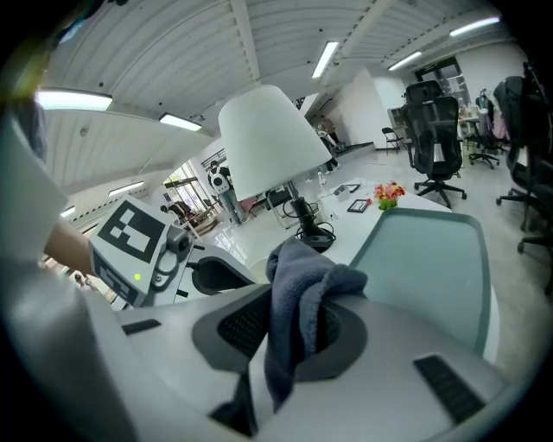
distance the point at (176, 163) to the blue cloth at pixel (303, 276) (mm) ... 5356
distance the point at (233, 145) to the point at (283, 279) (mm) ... 209
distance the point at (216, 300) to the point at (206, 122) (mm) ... 3940
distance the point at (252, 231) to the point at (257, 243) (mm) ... 521
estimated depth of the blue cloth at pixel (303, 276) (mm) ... 81
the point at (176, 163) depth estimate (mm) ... 3566
